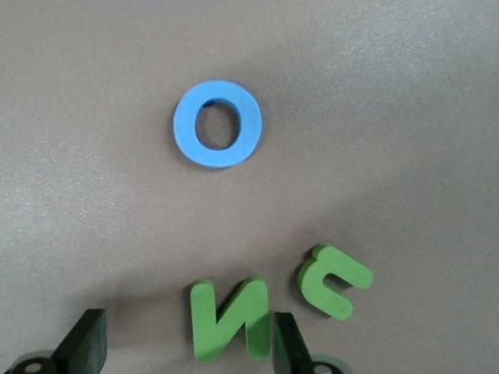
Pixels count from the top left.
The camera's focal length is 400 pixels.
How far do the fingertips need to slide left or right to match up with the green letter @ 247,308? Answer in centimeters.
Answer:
2.3 cm right
